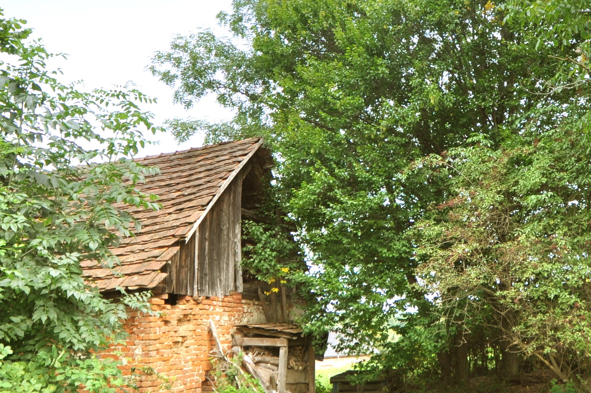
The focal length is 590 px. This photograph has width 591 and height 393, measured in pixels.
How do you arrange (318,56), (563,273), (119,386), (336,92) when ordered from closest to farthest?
1. (119,386)
2. (563,273)
3. (336,92)
4. (318,56)

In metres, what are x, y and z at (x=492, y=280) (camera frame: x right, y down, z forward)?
(3.99, 1.68, 11.37)

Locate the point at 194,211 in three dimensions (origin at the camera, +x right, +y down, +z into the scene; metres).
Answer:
(-1.80, 0.28, 12.22)

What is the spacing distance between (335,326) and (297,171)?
358 centimetres

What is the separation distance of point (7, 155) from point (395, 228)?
29.0 feet

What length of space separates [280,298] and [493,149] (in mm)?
6234

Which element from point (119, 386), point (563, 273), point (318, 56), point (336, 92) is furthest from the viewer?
point (318, 56)

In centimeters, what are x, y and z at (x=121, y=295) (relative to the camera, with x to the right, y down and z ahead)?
(-232, 139, 908)

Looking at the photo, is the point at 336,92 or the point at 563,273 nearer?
the point at 563,273

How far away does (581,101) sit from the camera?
37.3 feet

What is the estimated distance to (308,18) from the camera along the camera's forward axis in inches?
667

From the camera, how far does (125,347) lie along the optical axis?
11240 mm

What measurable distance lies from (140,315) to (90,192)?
17.8 feet

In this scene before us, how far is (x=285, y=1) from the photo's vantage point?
1706cm

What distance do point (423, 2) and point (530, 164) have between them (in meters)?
4.74

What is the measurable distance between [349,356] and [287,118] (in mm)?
6049

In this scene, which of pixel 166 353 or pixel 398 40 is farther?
pixel 398 40

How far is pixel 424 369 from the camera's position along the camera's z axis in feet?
56.6

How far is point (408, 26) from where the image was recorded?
45.7 feet

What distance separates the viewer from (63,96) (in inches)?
252

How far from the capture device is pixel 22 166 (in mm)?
6212

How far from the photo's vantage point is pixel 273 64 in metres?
17.6

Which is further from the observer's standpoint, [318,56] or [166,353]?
[318,56]
